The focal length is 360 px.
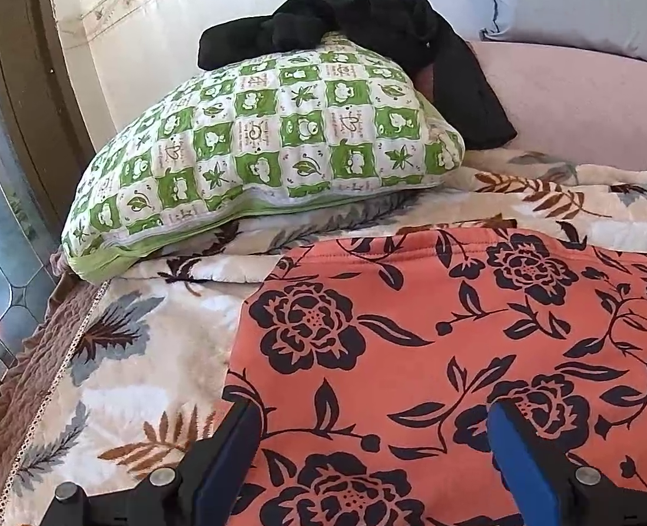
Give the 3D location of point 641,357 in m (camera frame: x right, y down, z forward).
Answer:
(0.197, 0.053, 0.154)

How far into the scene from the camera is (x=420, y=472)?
0.147 m

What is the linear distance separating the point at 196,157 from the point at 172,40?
62.9 cm

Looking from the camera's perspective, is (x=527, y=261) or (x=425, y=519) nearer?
(x=425, y=519)

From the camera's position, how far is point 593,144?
391 millimetres

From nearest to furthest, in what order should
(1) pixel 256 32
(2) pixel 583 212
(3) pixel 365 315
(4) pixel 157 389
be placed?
(3) pixel 365 315 < (4) pixel 157 389 < (2) pixel 583 212 < (1) pixel 256 32

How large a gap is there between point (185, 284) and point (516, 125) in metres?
0.462

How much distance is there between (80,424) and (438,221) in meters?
0.418

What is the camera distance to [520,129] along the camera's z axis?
417 mm

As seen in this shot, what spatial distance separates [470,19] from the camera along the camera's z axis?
54.3 cm

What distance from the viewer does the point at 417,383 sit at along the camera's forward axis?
0.647 feet

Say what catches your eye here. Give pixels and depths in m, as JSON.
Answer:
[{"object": "pink bolster", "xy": [610, 109], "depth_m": 0.369}, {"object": "black garment", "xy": [367, 26], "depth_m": 0.434}, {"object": "cream leaf-print blanket", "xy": [126, 375], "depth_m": 0.295}]

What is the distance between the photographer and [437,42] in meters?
0.439

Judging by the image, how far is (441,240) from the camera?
272 millimetres

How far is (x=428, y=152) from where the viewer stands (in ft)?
1.134

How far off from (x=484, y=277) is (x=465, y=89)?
1.026 feet

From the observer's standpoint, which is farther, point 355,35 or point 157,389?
point 355,35

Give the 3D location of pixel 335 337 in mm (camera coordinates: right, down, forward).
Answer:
(8, 47, 226)
